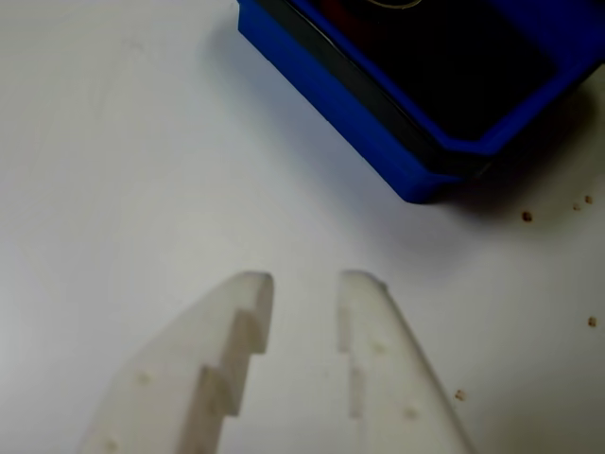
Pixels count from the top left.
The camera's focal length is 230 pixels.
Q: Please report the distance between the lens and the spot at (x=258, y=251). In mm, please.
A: approx. 225 millimetres
